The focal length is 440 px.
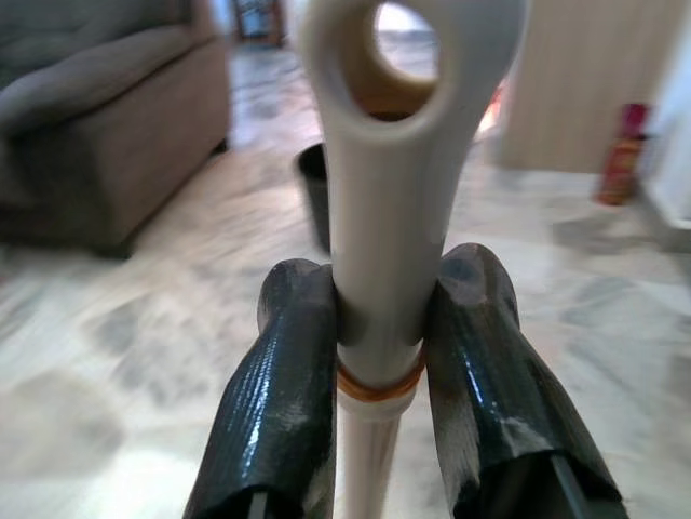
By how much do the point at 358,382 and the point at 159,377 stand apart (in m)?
1.056

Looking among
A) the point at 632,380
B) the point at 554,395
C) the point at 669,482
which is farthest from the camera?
the point at 632,380

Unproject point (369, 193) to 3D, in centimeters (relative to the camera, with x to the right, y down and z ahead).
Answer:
(0.4, -0.9, 6.7)

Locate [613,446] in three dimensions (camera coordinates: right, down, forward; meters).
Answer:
(0.522, 0.373, 0.856)

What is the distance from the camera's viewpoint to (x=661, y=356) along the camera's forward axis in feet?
3.211

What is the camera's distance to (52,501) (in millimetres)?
842

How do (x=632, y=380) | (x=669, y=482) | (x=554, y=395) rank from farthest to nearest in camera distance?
(x=632, y=380) → (x=669, y=482) → (x=554, y=395)

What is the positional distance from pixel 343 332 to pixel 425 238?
31 millimetres

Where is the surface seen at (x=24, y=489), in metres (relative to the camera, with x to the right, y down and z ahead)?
(-0.622, 0.455, 0.860)

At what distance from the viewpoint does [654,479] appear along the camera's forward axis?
32.39 inches

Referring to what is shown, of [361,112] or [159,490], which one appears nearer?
[361,112]

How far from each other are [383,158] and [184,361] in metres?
1.104

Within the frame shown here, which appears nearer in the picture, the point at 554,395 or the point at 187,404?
the point at 554,395

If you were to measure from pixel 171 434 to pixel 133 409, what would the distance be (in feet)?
0.382

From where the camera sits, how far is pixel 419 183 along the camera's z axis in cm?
6.5

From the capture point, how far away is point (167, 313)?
1183mm

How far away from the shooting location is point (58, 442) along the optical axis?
0.921 meters

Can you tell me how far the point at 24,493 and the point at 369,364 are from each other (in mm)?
1073

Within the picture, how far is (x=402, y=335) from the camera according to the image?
90mm

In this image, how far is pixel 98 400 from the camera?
988 mm

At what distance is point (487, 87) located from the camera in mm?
62

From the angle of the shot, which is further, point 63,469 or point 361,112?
point 63,469

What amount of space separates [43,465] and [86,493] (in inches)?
4.85
